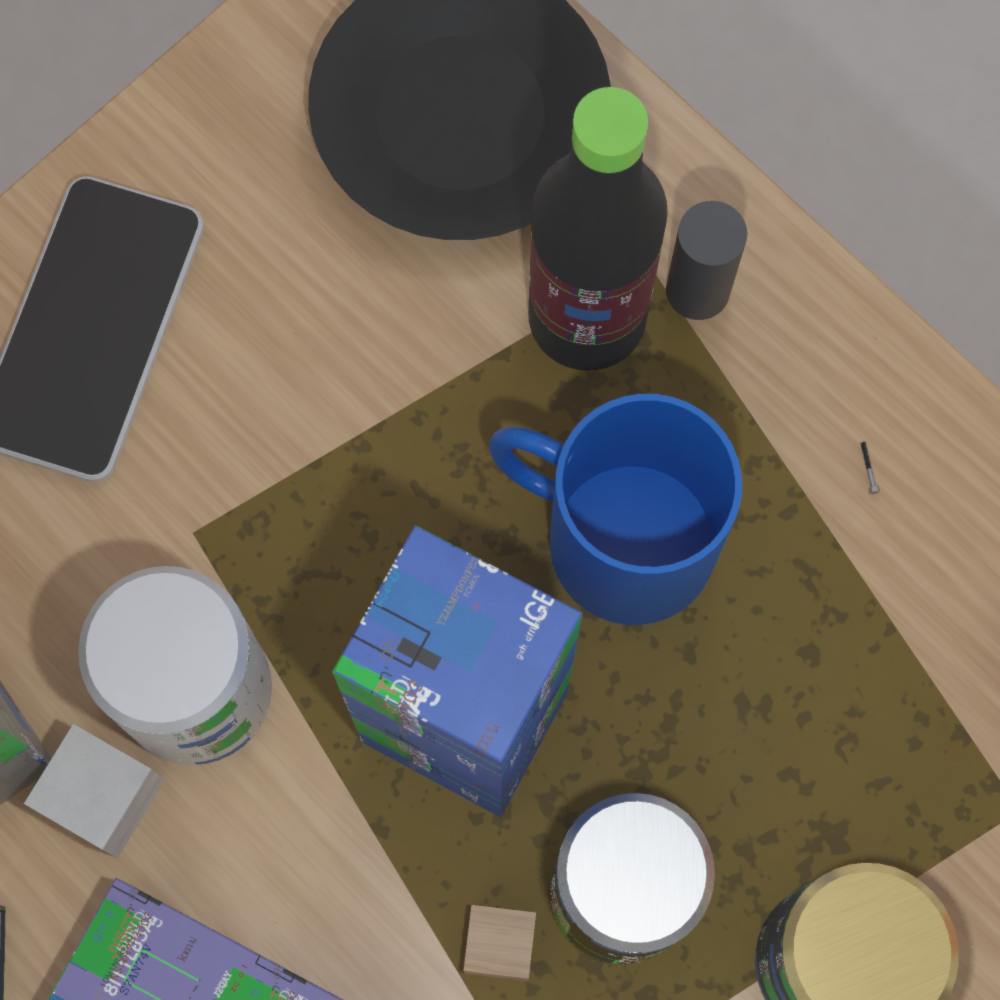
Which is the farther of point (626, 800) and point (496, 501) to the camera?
point (496, 501)

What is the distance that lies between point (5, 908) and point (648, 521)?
1.174 ft

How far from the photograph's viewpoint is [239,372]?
3.564 feet

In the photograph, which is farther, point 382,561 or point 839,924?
point 382,561

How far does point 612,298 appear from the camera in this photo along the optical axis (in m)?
0.986

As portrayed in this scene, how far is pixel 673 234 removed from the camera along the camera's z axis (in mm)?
1105

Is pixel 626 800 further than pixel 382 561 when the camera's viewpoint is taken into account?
No

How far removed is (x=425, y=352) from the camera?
1089 mm

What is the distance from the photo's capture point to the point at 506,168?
1.110 metres

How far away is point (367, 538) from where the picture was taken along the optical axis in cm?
106.4

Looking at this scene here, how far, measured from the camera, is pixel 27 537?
1.065m

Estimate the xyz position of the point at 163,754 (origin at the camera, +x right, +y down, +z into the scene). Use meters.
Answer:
(-0.156, 0.118, 1.007)

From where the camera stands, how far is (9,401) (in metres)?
1.074

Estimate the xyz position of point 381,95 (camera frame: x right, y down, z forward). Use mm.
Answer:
(-61, -209, 1120)

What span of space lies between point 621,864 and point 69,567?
12.89 inches

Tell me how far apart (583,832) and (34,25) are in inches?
50.43

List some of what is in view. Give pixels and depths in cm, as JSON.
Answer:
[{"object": "bolt", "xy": [869, 470], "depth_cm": 107.0}]

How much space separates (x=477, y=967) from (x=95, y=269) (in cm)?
39.6
